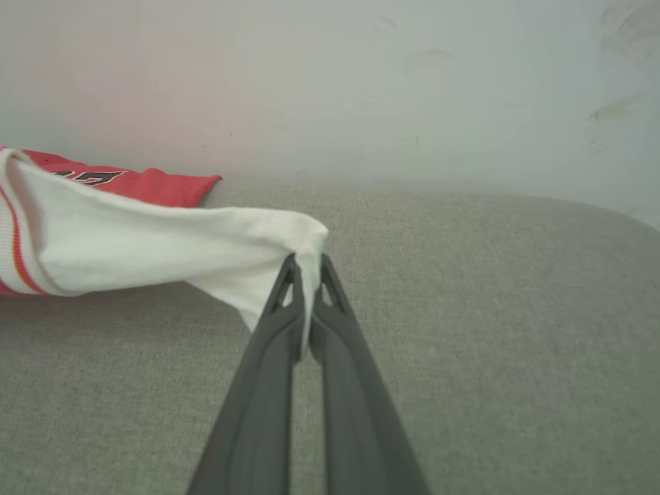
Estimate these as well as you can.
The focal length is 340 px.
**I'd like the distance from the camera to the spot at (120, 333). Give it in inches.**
6.7 in.

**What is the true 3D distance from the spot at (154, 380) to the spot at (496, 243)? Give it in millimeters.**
231 mm.

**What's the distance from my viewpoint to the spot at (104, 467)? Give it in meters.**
0.128 m.

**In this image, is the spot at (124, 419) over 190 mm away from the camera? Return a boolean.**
False

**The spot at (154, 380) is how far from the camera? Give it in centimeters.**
15.4 cm.

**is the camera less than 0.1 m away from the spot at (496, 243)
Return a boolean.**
False

